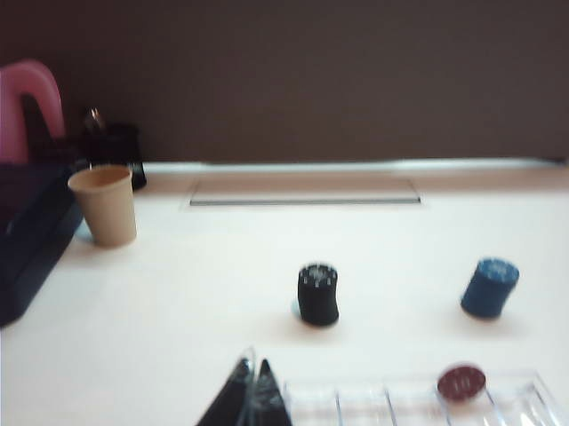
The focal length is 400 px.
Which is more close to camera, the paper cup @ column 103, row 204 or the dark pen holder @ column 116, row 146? paper cup
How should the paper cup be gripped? Gently, so it isn't crushed
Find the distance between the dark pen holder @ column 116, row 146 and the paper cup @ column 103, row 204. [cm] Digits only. 18.7
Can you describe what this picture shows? A white table holds a black stack and a blue stack of what look like poker chips, a rack with a dark red round piece on it, a tan paper cup and some dark items on the left, with a dark gripper tip at the bottom edge.
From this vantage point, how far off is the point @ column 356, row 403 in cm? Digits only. 32.6
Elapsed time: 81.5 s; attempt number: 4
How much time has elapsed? The elapsed time is 81.5 s.
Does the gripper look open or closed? It looks closed
